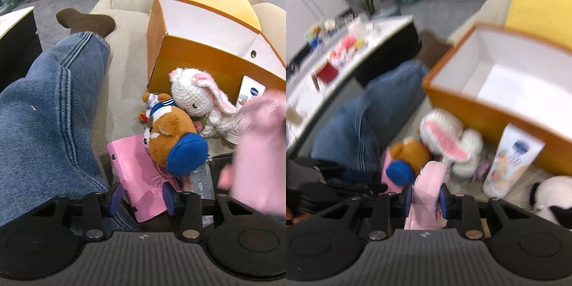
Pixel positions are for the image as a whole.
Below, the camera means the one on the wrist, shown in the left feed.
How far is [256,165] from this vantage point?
0.138 metres

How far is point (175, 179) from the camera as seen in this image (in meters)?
0.195

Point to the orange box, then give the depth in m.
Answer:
[197, 59], 0.184 m

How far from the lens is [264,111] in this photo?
12.7 centimetres

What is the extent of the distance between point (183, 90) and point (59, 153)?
14.3 cm

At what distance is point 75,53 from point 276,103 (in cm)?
23.6

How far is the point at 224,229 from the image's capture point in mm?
59

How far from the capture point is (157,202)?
182 mm

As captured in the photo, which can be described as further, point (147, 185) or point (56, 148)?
point (147, 185)

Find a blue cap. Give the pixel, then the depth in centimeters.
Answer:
(188, 155), 14.8 centimeters

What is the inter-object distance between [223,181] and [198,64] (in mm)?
149

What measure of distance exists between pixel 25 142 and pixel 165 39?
17.7 centimetres

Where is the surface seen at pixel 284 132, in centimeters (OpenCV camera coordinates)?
(13.2, -1.2, 11.4)

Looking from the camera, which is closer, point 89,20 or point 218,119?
point 218,119

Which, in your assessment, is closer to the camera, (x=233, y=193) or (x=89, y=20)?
(x=233, y=193)

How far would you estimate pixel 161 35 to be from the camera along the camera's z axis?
0.186 meters

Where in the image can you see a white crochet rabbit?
[195,97]

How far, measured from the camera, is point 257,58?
321mm

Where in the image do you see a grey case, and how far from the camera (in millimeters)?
[201, 183], 180 millimeters

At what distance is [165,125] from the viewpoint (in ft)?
0.517

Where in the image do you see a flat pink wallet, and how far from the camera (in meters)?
(140, 176), 0.189 meters

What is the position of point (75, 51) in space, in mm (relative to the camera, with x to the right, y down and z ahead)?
(-90, -124, 186)

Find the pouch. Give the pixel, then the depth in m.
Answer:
(270, 154), 0.128 m
